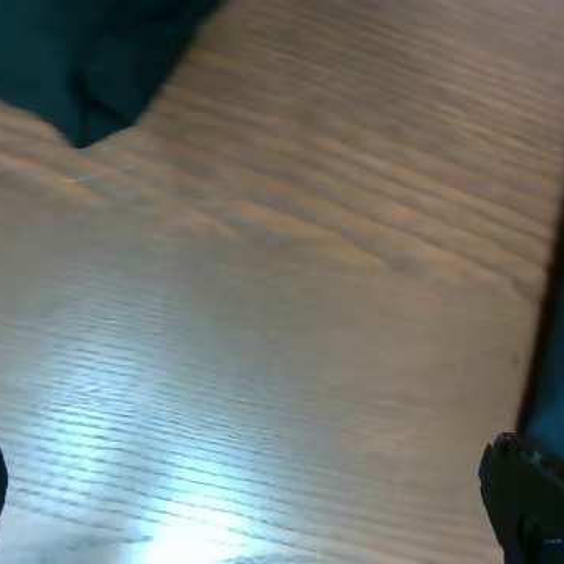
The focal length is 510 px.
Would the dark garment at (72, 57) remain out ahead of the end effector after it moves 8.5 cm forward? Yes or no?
Yes

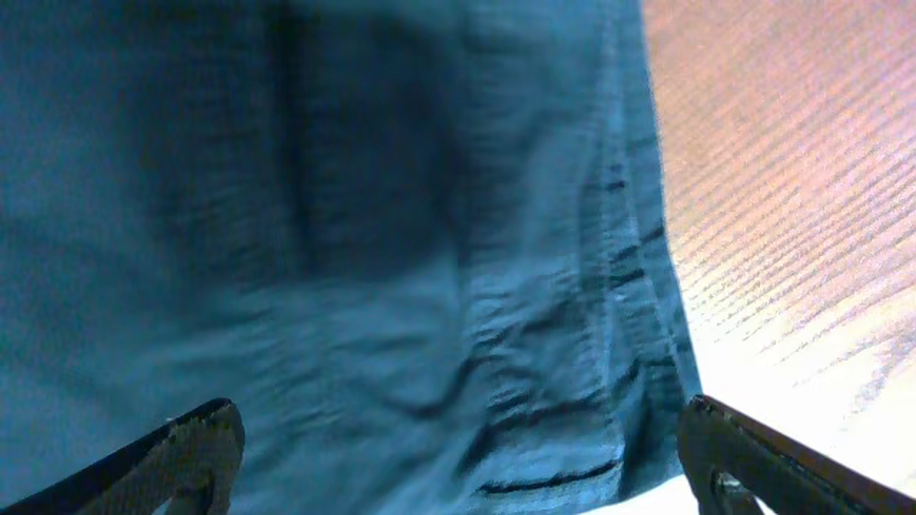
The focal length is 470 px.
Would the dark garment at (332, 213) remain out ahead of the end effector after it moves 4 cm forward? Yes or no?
Yes

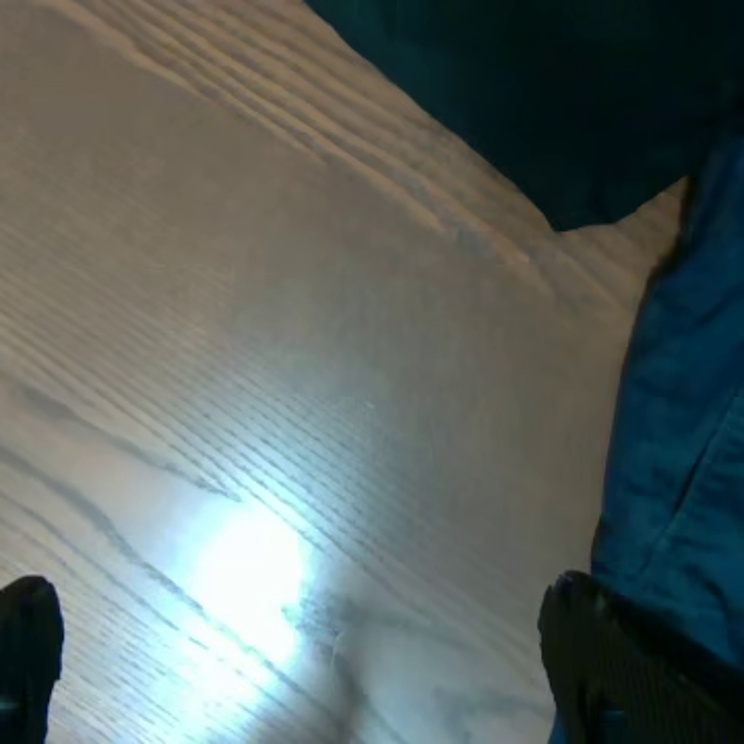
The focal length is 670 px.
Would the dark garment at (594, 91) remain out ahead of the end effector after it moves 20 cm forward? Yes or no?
Yes

